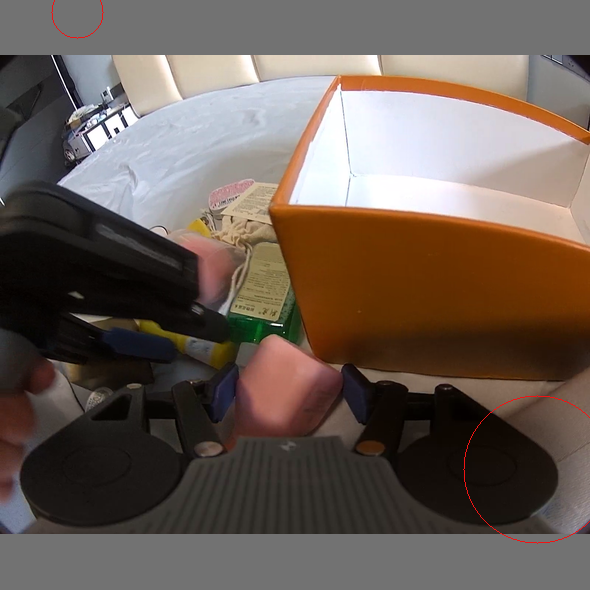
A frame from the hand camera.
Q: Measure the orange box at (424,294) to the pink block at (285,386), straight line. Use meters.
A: 0.073 m.
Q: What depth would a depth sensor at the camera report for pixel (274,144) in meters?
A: 0.407 m.
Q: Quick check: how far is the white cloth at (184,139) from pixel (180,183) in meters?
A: 0.267 m.
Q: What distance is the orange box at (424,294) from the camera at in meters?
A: 0.105 m.
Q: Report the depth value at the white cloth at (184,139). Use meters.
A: 0.560 m.
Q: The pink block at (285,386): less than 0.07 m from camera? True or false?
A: False.
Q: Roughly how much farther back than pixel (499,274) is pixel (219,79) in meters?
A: 0.797 m.
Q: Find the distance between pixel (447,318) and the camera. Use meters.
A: 0.113 m.
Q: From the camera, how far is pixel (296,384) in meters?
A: 0.123 m.
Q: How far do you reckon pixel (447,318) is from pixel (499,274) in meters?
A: 0.036 m.
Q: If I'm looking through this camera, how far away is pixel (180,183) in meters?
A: 0.403 m.
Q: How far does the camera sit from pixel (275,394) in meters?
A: 0.124 m.
